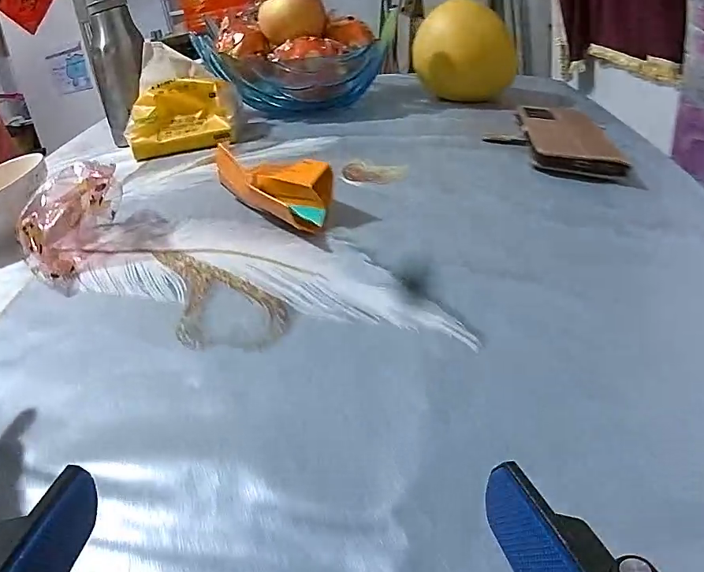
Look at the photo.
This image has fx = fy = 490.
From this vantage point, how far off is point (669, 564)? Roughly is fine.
12 cm

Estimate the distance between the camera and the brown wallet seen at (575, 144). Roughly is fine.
39 cm

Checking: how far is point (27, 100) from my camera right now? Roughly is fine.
219 cm

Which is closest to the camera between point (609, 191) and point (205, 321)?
Point (205, 321)

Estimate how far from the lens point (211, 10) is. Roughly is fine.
185 cm

